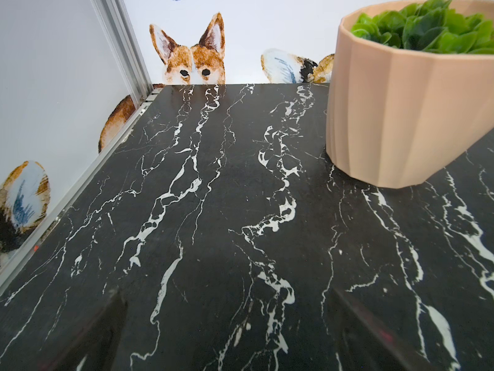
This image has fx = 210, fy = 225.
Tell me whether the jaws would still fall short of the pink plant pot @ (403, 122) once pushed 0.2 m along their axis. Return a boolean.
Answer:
false
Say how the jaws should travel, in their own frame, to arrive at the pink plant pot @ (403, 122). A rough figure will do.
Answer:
5 in right; 2 in up; 4 in forward
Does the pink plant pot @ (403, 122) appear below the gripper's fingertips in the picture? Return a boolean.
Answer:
false
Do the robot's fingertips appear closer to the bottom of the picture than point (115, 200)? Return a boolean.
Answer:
true
